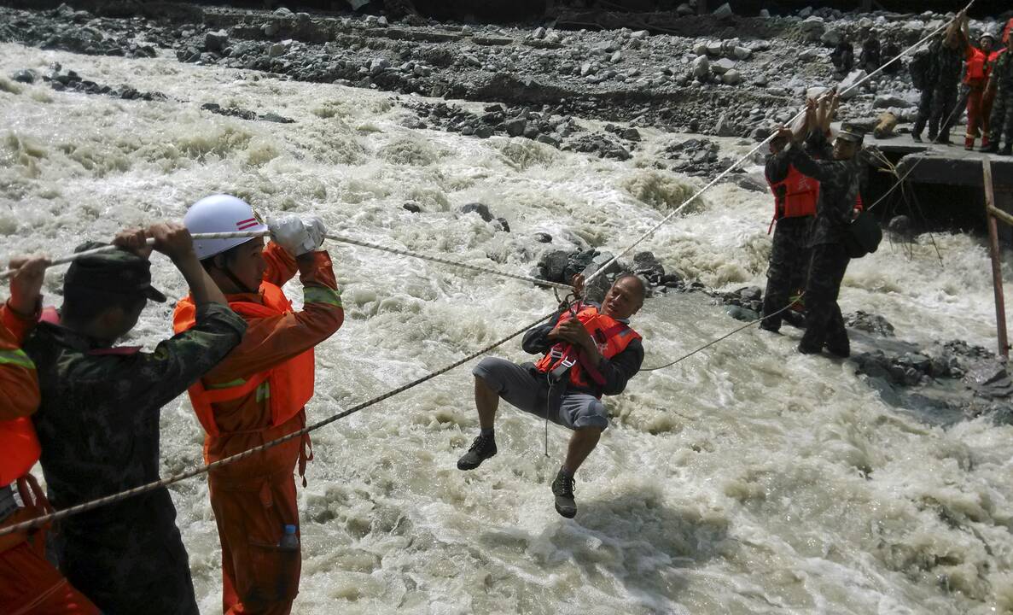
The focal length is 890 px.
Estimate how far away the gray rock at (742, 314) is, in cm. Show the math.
Edge pixels: (726, 309), (758, 318)
True span ≈ 31.1 cm
Apparent span = √((758 - 726)² + (318 - 309)²) = 33 px
Depth = focal length × true span / apparent span = 890 × 31.1 / 33 = 838.8 cm
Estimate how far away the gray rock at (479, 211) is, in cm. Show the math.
Edge pixels: (462, 206), (494, 217)
True span ≈ 38.1 cm
Apparent span = √((494 - 462)² + (217 - 206)²) = 34 px
Depth = focal length × true span / apparent span = 890 × 38.1 / 34 = 997.3 cm
